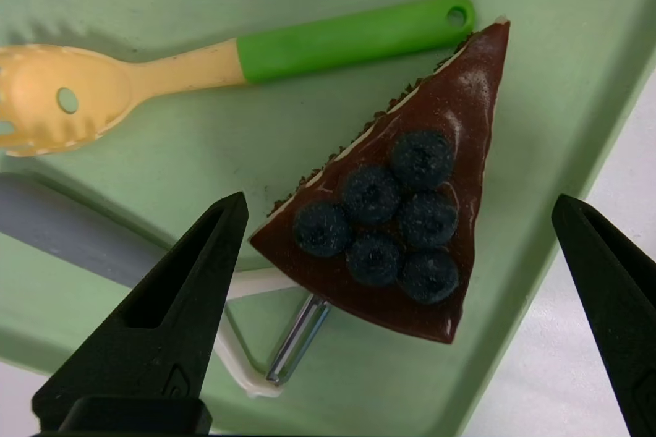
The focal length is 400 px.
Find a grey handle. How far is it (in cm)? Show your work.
Pixel: (15, 206)
Edge pixels: (52, 255), (76, 202)
Size in the image = sqrt((76 - 52)^2 + (255 - 202)^2) = 58 px
Real size: about 2.2 cm
Depth = focal length * real size / size in the image = 400 * 2.2 / 58 = 15.2 cm
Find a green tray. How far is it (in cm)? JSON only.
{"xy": [208, 144], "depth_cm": 15.5}
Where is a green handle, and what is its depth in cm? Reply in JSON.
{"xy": [413, 26], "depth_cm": 12.5}
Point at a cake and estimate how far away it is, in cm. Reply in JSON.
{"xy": [367, 235], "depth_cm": 10.9}
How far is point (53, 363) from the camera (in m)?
0.191
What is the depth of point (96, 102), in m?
0.144
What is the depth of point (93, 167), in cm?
16.2
